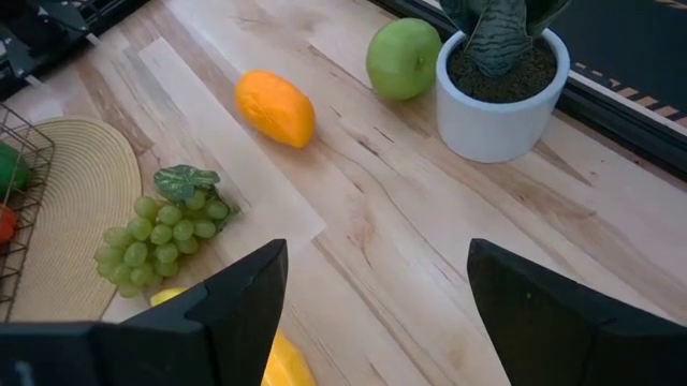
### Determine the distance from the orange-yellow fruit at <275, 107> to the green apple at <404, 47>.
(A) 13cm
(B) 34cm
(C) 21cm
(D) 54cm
(A) 13cm

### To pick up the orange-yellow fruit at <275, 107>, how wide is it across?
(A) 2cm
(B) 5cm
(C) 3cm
(B) 5cm

